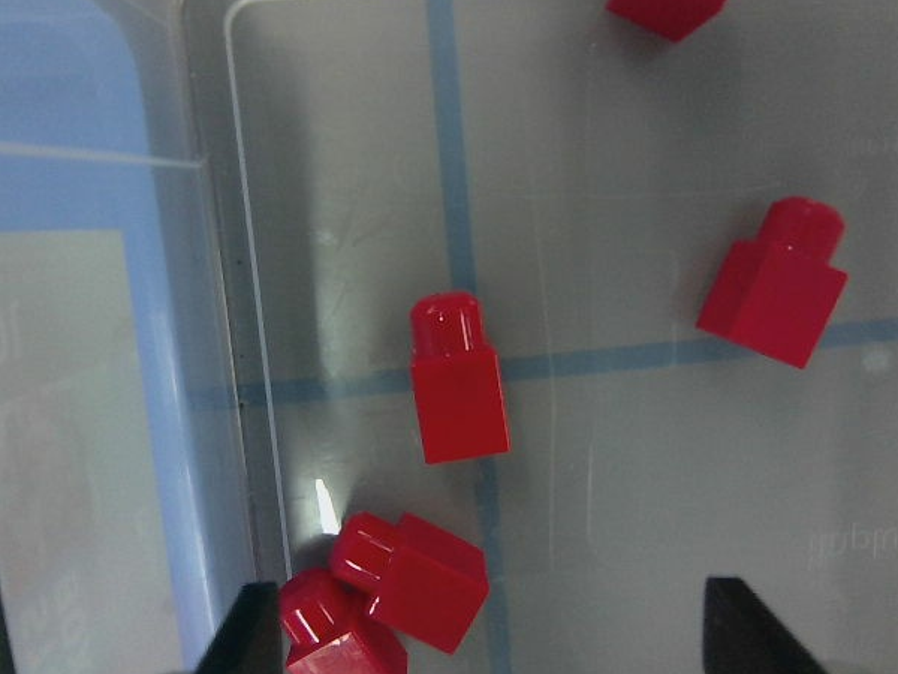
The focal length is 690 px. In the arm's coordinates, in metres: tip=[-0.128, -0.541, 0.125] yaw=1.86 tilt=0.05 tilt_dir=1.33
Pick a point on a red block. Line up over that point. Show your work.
Red block: at (774, 297)
Where the gripper would land: (453, 444)
Error right in the picture ≈ 0.111 m
Error up in the picture ≈ 0.060 m
Picture right, in the arm's axes = (cos(yaw), sin(yaw)) = (cos(1.86), sin(1.86)) = (-0.285, 0.958)
Picture up, in the arm's axes = (-sin(yaw), cos(yaw)) = (-0.958, -0.285)
Move = error right × picture right + error up × picture up = 0.111 × (-0.285, 0.958) + 0.060 × (-0.958, -0.285) = (-0.089, 0.089) m
New position = tip + move = (-0.128, -0.541) + (-0.089, 0.089) = (-0.217, -0.452) m
Length of the move = √((-0.089)² + 0.089²) = 0.126 m
Already lined up (within 0.02 m)? 0.126 ≥ 0.02, so no
